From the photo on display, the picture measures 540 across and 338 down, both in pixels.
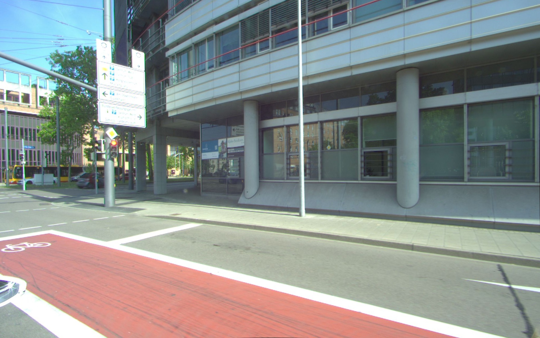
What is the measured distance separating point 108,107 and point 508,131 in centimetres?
1577

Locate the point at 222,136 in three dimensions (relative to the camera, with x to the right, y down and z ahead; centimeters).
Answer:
(-260, -198, 1515)

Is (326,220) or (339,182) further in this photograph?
(339,182)

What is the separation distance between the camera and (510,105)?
25.0 feet

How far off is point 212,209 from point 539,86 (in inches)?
415

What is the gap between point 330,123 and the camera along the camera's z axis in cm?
1048

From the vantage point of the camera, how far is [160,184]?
18.5 metres

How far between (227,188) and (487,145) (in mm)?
11067

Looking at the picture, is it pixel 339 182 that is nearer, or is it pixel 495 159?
pixel 495 159

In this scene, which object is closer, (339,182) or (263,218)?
(263,218)

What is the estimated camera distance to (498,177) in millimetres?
7607

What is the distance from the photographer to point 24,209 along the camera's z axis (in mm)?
12960

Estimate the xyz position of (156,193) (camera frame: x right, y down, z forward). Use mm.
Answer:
(-7603, 1212, 18444)

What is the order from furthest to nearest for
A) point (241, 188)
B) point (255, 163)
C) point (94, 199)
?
point (94, 199) → point (241, 188) → point (255, 163)

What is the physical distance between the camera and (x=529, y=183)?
7223 mm

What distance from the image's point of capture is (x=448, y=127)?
27.6 ft

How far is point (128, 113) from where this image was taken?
14160 mm

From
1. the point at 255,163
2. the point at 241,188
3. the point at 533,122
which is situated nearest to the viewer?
the point at 533,122

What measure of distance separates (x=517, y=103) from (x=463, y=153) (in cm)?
175

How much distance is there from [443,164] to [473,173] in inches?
30.5

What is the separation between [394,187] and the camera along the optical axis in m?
8.77

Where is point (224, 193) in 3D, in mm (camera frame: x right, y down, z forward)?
(-2479, 1003, 15002)

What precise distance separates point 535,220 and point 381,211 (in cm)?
343
